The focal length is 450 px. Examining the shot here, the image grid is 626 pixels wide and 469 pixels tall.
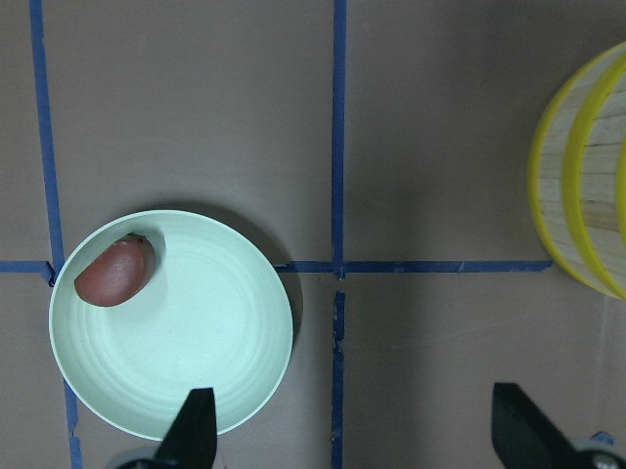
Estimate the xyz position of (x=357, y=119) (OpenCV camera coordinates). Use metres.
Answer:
(0.034, -0.096, 0.371)

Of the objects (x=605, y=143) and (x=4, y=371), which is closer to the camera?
(x=605, y=143)

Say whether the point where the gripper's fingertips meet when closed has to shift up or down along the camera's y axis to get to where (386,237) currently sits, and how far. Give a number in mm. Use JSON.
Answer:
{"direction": "up", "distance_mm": 56}

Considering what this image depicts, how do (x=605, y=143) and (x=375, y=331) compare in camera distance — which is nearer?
(x=605, y=143)

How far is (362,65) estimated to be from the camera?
0.36 m

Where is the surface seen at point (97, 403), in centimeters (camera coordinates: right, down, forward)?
(-18.5, 14.2, 38.4)

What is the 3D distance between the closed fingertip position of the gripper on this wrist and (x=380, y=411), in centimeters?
27.6

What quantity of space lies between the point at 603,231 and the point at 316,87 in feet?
0.76

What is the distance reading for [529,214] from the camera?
385 mm

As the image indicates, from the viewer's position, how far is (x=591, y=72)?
13.41 inches

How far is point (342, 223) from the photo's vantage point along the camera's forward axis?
0.38 meters

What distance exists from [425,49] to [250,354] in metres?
0.29

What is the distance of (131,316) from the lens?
38.9 cm

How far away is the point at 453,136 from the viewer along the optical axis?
1.227ft

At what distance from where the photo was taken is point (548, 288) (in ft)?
1.30

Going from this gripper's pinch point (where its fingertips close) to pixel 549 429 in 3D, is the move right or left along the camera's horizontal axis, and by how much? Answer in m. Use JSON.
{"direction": "right", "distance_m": 0.049}

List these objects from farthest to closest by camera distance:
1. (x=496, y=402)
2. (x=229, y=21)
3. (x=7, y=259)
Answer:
(x=7, y=259), (x=229, y=21), (x=496, y=402)

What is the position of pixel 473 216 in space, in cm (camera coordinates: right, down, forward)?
(13.4, -1.7, 38.5)

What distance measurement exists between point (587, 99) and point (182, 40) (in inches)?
12.07

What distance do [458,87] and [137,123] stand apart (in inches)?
10.33

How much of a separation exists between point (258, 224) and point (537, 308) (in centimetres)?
25.4

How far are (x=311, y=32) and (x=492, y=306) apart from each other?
0.28 m

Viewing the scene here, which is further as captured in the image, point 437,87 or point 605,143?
point 437,87

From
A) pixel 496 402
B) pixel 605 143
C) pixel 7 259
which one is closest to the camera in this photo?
pixel 496 402

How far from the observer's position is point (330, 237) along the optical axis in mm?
386

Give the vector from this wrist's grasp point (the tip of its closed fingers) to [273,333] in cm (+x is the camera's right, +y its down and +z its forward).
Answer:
(-4.8, 2.5, 22.3)

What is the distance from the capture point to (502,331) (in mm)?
401
